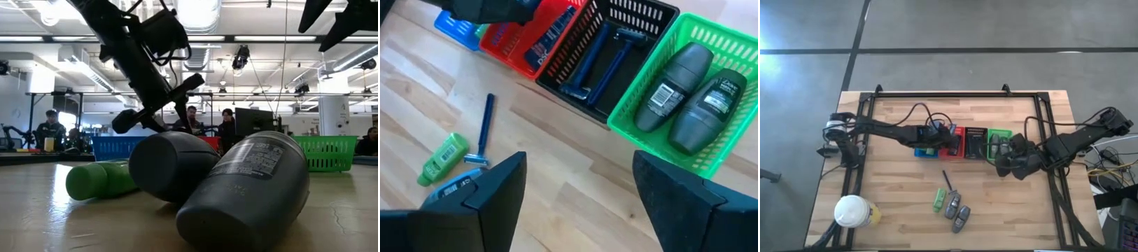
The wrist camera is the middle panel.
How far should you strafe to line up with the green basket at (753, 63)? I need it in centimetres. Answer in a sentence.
Measured sideways from the fingers, the position of the green basket at (753, 63) is 19.2 centimetres to the right.

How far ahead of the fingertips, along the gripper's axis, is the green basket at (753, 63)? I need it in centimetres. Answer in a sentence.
The gripper's remaining advance to be level with the green basket at (753, 63) is 15.3 centimetres.

